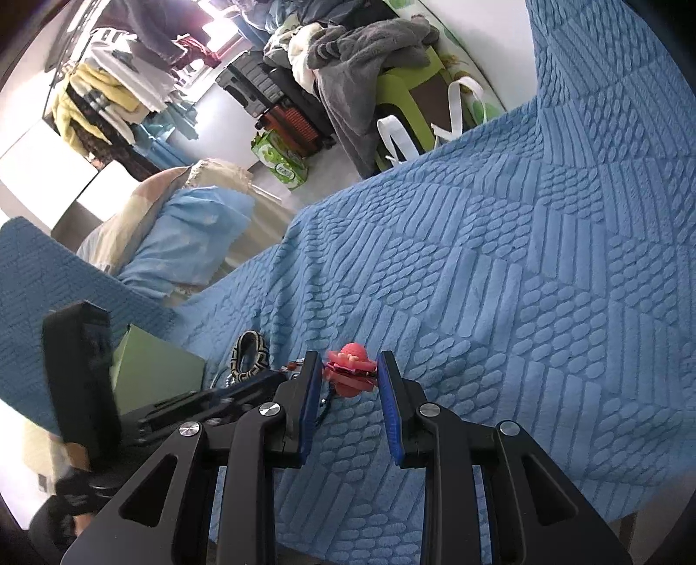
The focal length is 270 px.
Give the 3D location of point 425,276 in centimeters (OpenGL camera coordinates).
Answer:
(5.9, 0.9, -19.0)

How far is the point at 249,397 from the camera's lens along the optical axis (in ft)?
0.504

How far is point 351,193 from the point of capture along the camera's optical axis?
289mm

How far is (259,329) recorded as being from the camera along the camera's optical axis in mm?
260

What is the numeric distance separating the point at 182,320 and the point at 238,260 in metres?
0.351

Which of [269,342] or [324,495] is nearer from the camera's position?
[324,495]

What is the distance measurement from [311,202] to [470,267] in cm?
119.3

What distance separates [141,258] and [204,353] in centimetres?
35.3

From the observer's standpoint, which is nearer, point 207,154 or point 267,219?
point 267,219

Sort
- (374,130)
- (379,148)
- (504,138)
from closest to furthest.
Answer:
(504,138) → (374,130) → (379,148)

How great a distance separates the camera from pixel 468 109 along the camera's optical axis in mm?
527

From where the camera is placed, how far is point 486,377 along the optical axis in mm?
131

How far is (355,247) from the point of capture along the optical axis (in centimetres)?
24.4

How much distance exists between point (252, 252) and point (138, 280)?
1.337ft

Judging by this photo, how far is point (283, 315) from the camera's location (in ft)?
0.786

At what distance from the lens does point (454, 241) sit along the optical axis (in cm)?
19.1

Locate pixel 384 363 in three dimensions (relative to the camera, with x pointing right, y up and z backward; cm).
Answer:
(1.7, -3.2, -11.0)
